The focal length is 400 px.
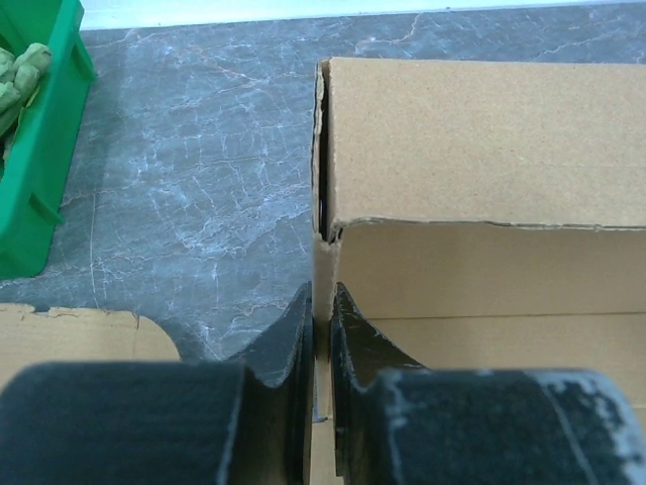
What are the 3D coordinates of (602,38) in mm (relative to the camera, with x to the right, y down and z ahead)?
(301, -225, 432)

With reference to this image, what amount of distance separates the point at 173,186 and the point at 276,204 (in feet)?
0.27

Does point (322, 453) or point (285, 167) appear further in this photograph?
point (285, 167)

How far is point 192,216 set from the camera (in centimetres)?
29.2

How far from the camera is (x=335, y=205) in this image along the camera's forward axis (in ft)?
0.26

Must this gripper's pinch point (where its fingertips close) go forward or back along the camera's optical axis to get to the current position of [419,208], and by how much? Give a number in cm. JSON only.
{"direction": "back", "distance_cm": 6.9}

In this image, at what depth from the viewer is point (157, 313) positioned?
25.4 centimetres

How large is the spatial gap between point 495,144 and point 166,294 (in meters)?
0.23

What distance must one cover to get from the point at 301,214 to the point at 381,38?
236 millimetres

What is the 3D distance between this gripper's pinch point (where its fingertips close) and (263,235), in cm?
14.7

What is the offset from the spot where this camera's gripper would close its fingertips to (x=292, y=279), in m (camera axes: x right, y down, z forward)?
(-0.023, 0.005, 0.121)

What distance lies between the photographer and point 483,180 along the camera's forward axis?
85 millimetres

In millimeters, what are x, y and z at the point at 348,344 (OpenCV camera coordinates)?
(4, 23, 92)

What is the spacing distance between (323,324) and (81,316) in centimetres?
17.7

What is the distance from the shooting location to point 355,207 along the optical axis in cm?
7.9

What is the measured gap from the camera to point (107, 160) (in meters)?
0.32

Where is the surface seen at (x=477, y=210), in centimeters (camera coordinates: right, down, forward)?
(3.0, -0.7, 8.1)

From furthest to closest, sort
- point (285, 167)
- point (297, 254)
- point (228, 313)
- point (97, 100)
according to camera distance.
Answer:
point (97, 100) > point (285, 167) > point (297, 254) > point (228, 313)

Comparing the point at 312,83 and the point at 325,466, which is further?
the point at 312,83

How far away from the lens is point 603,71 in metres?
0.10

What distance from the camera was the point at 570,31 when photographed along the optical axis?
437mm

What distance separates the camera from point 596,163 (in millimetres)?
88

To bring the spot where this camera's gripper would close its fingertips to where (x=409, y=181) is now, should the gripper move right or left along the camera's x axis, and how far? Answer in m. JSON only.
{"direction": "right", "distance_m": 0.019}

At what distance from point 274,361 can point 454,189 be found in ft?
0.17

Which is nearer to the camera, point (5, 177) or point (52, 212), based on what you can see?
point (5, 177)

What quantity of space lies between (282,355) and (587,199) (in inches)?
2.87

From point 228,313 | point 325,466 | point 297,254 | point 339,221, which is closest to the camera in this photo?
point 339,221
